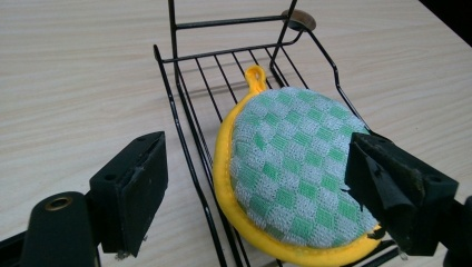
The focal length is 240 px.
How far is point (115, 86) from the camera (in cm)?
23.1
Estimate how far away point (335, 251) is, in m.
0.13
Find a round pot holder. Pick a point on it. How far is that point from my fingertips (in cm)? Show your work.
Where the fingertips would meet: at (256, 149), depth: about 11.4 cm
Round pot holder: at (291, 208), depth: about 13.2 cm
Ahead = object depth - fingertip depth = 13.2 - 11.4 = 1.8 cm
Right of the fingertips: about 2.0 cm
Down from the fingertips: about 3.3 cm
Total distance = sqrt(ahead^2 + right^2 + down^2) = sqrt(1.8^2 + 2.0^2 + 3.3^2) = 4.3 cm
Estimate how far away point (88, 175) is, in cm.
18.6
